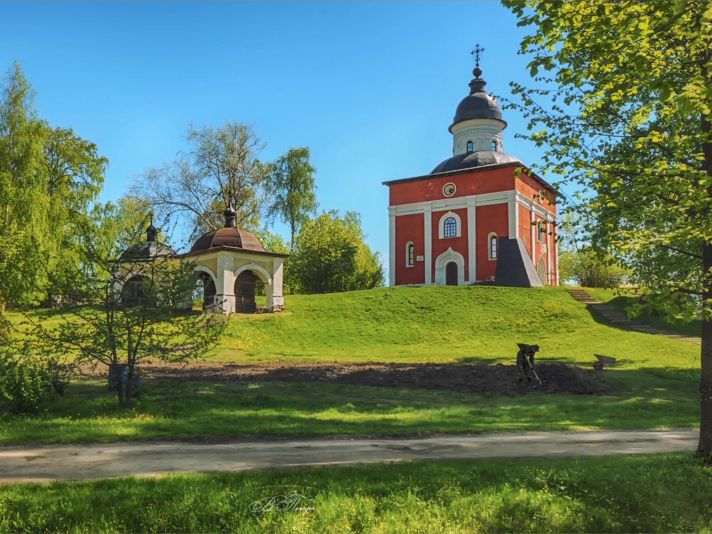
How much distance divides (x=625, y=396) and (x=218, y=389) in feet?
37.2

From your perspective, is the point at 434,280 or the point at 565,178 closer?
the point at 565,178

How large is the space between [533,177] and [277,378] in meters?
19.5

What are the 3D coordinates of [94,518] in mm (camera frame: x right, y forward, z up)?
(-2684, 5562, -2581)

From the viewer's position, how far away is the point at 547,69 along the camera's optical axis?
7.86 meters

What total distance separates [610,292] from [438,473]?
34.8m

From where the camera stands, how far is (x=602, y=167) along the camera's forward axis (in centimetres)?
866

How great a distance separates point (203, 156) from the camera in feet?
152

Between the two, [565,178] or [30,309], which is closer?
[565,178]

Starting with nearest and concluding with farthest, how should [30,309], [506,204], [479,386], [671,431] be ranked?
[671,431]
[479,386]
[30,309]
[506,204]

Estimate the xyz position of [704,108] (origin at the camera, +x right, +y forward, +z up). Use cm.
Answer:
(353, 581, 161)

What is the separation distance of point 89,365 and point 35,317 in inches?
578

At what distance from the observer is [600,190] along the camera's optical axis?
440 inches

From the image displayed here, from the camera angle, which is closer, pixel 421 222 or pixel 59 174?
pixel 59 174

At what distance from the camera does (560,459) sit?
8.48m

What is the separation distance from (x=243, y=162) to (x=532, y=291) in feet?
85.2

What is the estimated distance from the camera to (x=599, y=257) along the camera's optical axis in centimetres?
1215

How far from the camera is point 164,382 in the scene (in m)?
15.9

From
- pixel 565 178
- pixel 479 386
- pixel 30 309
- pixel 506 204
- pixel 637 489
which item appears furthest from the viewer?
pixel 506 204

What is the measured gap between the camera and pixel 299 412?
40.9ft

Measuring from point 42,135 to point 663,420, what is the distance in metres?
34.6

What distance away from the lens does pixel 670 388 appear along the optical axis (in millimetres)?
17464

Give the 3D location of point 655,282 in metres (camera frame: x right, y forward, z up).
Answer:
(4.07, 7.75, -0.21)
